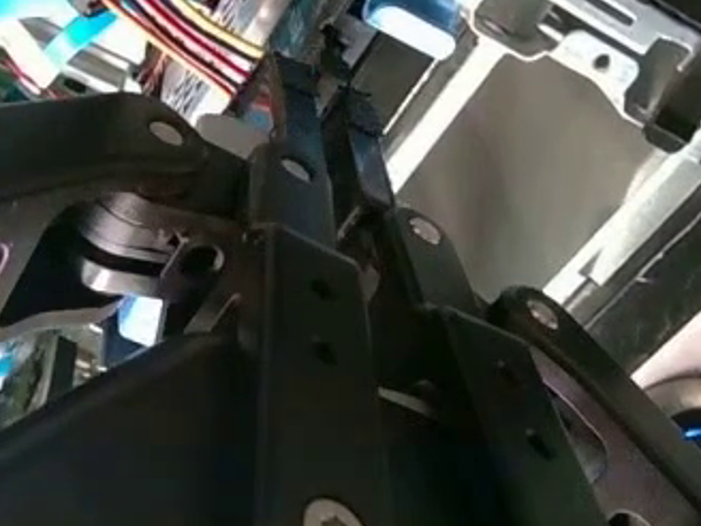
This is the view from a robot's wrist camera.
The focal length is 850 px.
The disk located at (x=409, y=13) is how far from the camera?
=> Approximately 144 millimeters.
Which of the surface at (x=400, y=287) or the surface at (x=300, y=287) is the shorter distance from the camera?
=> The surface at (x=300, y=287) sits closer.
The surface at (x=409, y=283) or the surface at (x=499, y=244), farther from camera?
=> The surface at (x=499, y=244), I'd say.
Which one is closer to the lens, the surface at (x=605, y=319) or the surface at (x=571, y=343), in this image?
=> Closer: the surface at (x=571, y=343)
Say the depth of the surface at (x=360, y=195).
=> About 130 millimeters.
